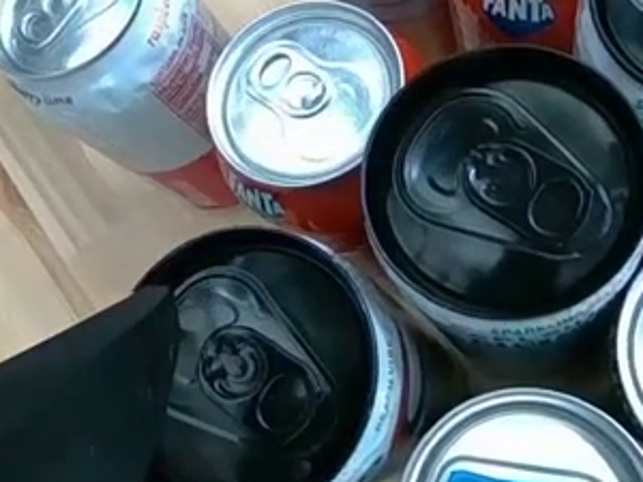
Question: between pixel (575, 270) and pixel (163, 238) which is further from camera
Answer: pixel (163, 238)

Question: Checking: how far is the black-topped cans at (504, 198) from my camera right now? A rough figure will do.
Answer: 5 in

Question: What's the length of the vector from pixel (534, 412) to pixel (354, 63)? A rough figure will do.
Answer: 4 in

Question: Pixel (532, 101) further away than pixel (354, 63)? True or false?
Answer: false

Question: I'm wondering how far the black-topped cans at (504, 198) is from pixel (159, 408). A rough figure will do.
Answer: 3 in

